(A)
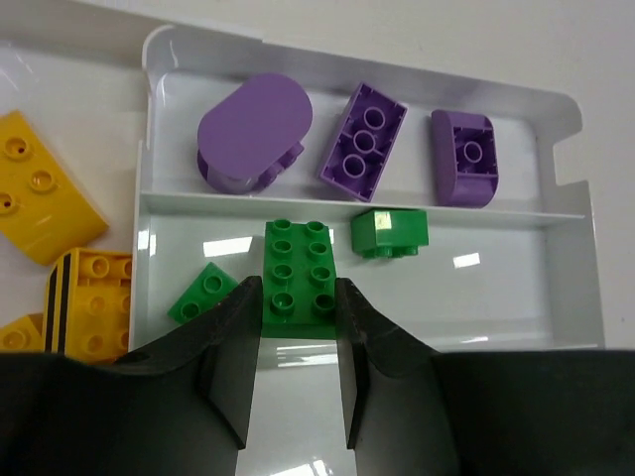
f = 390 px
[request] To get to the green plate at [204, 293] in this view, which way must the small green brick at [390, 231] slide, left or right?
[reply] left
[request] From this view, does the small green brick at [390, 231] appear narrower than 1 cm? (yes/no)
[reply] no
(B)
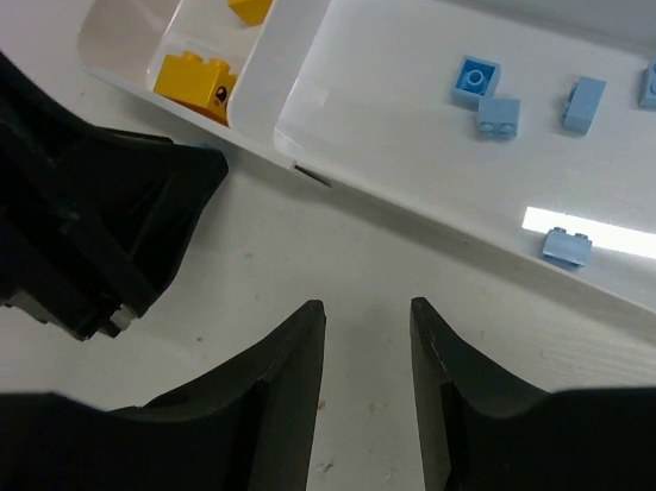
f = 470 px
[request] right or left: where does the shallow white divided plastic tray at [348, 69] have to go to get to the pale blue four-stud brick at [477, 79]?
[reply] right
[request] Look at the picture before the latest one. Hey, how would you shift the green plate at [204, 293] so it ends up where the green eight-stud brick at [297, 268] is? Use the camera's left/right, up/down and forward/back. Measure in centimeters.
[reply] right 4.5 / up 1.3 / back 2.1
